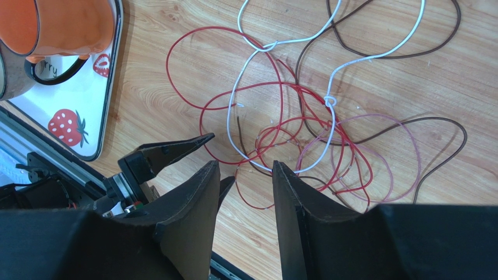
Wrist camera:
> If a left-to-right scan line sweeps across the photo, does it pass the gripper after or before the shiny orange mug at (49, 27)?
After
> If this photo were printed on thin paper and viewed from the printed side, on which side would the shiny orange mug at (49, 27) be: right or left?
Left
